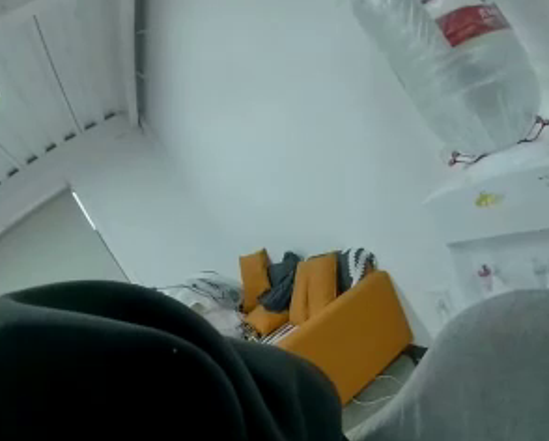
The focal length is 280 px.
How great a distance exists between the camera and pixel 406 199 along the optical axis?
998 millimetres

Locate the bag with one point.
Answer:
[118,404]

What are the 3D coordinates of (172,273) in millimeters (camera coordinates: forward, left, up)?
(3132, 1170, -565)

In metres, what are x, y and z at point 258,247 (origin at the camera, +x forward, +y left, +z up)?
(2.381, 0.133, -0.220)

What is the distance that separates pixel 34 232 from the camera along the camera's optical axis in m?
2.891

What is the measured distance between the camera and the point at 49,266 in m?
2.866

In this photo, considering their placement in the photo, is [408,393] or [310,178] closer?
[408,393]

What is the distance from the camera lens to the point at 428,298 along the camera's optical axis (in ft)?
3.488

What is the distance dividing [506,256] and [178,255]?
124.48 inches

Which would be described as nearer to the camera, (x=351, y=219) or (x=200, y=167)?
(x=351, y=219)

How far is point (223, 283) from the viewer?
2.089 meters

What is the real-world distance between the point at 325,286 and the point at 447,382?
1113 mm

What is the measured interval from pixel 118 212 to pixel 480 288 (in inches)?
134.60

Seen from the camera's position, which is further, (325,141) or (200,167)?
(200,167)

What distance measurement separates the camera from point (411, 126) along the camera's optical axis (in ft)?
2.857

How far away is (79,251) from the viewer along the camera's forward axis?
9.908 feet

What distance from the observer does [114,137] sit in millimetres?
3270

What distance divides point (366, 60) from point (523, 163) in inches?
25.47
